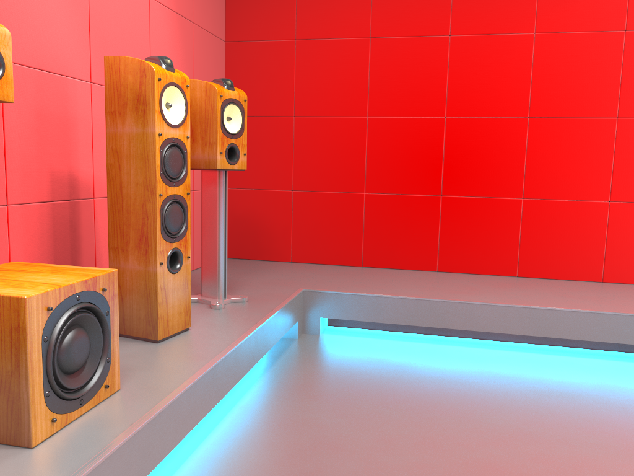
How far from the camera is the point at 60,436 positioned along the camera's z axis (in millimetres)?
1329

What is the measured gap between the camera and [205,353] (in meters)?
1.94

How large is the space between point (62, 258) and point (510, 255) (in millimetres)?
2600

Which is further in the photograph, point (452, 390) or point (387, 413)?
point (452, 390)

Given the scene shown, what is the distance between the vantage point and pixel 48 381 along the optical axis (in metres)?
1.31

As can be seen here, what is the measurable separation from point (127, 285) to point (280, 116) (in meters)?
2.01

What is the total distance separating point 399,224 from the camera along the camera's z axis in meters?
3.64

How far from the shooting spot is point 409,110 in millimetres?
3540

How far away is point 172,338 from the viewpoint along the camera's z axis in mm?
2104

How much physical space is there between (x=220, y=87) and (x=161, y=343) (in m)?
1.16

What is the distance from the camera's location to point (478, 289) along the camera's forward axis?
311 centimetres

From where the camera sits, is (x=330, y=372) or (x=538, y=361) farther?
(x=538, y=361)

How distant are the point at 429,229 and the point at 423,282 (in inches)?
18.3

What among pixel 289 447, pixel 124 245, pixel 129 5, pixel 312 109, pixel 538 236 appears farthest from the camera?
pixel 312 109

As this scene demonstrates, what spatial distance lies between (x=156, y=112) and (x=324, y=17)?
203 centimetres

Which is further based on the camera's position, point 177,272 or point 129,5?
point 129,5

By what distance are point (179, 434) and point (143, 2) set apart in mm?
2132

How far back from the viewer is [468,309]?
2.82 meters

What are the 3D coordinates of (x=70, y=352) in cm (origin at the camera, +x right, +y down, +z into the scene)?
(-62, 29, 138)

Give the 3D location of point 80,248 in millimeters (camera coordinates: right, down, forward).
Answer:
(-1017, 47, 2358)

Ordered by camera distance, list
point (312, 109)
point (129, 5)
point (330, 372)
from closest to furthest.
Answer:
point (330, 372) < point (129, 5) < point (312, 109)

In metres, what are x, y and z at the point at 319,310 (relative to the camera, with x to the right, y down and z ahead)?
(0.01, 0.40, 2.99)

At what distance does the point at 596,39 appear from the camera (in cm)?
325
